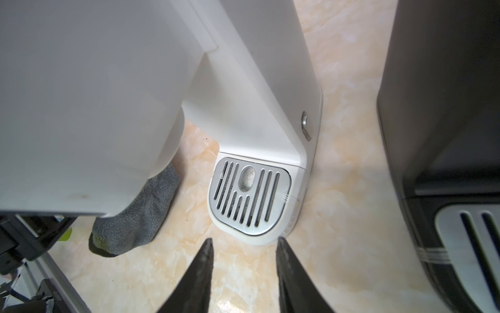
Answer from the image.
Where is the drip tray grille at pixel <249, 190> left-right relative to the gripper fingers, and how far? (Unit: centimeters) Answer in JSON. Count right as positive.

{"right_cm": 0.4}

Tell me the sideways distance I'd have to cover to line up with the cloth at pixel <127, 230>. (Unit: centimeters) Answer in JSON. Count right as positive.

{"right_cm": -17.2}

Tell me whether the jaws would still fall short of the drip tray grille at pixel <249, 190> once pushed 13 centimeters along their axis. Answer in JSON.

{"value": false}

